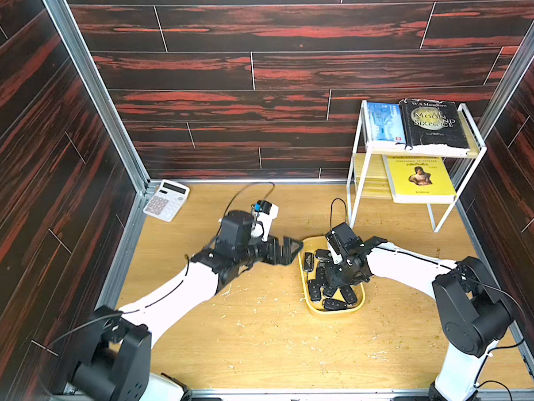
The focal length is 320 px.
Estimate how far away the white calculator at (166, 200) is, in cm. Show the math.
Real size ~ 15.0 cm
Edges: (156, 218), (177, 182)
Size in pixels = sqrt((177 - 156)**2 + (218 - 182)**2) = 42 px
Depth = focal length * real size / size in pixels = 320 * 15.0 / 42 = 114.3 cm
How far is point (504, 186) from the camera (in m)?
0.98
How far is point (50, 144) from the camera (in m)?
0.78
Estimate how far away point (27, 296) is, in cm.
71.5
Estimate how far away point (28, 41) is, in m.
0.71
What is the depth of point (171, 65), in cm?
90.5
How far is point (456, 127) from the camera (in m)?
0.87
